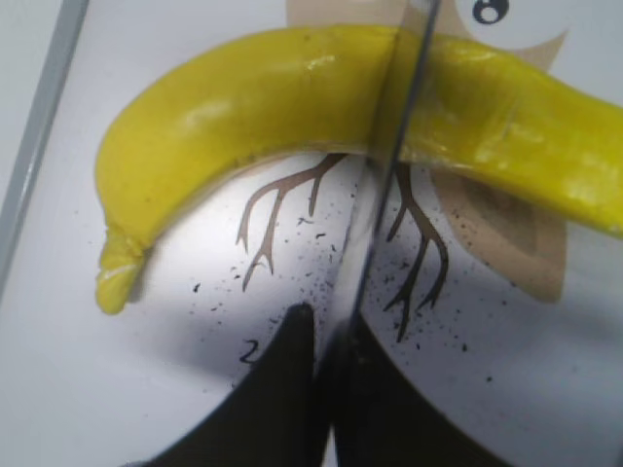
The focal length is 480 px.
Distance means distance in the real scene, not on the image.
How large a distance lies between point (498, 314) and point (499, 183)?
49 millimetres

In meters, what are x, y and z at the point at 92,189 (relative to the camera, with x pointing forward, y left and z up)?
(0.149, 0.069, 0.009)

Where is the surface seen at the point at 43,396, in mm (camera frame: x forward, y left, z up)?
(156, 88, -58)

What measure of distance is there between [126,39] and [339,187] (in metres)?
0.08

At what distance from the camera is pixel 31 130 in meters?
0.15

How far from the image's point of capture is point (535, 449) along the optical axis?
0.16 metres

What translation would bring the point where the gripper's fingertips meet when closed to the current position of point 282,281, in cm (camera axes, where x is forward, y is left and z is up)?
(3.1, 1.2, 1.3)

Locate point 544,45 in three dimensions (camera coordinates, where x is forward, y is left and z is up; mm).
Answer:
(146, -70, 53)

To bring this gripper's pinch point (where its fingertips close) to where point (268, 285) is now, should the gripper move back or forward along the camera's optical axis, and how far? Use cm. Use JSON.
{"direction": "forward", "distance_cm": 3.2}

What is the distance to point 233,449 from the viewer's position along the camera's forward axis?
6.3cm

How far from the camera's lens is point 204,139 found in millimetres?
118

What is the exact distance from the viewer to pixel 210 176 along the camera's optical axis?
125mm

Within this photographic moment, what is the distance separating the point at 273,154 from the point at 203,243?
0.04 m

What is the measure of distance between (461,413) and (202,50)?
0.14 m

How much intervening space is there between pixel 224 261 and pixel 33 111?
7.5cm

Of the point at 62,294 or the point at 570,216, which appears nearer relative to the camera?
the point at 570,216

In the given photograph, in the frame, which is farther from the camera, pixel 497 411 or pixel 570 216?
pixel 497 411

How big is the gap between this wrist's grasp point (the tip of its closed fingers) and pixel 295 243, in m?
0.04

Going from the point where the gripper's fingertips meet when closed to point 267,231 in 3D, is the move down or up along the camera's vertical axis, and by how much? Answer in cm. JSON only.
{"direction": "up", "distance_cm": 2.9}

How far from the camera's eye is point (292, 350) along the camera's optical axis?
0.310 feet

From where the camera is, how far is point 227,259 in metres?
0.15

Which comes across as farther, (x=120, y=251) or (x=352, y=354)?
(x=120, y=251)

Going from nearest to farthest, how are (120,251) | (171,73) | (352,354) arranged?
(352,354), (171,73), (120,251)

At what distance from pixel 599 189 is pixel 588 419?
0.271 ft

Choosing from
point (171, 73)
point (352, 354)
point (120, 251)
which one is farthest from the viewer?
point (120, 251)

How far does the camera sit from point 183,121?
117 millimetres

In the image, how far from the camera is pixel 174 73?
0.12 m
